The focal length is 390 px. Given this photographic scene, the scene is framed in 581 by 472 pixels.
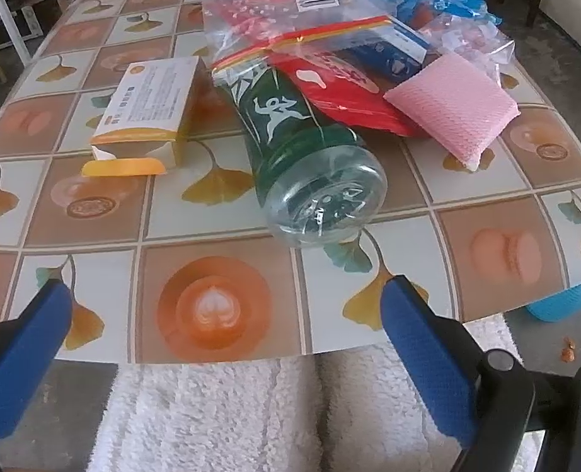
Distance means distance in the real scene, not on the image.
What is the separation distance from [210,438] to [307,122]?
0.182 meters

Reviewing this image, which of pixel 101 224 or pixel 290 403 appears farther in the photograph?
pixel 101 224

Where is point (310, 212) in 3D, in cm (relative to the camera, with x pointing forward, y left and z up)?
(21.2, -1.1, 1.3)

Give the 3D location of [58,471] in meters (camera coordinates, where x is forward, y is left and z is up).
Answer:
(0.571, 0.426, -0.499)

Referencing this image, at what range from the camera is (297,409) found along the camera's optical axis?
0.218m

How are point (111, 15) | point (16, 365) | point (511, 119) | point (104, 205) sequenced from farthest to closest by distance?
point (111, 15) → point (511, 119) → point (104, 205) → point (16, 365)

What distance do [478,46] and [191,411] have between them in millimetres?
385

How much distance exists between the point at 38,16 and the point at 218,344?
1.916 metres

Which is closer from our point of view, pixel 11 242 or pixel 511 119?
pixel 11 242

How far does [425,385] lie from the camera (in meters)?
0.088

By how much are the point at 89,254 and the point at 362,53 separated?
28.8 centimetres

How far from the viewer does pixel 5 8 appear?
0.906 meters

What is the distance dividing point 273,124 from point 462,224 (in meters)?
0.145

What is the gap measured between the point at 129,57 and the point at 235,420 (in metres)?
0.388

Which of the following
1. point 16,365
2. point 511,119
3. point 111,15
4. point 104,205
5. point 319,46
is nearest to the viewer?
point 16,365

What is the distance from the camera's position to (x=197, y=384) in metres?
0.205

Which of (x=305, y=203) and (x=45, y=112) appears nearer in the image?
(x=305, y=203)

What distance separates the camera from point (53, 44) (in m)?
0.410

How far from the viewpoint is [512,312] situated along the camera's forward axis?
0.710 meters

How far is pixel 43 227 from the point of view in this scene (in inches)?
9.77

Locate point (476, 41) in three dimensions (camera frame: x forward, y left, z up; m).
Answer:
(0.316, -0.192, 0.180)

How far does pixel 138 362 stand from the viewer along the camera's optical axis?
0.205 metres

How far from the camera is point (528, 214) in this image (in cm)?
25.1
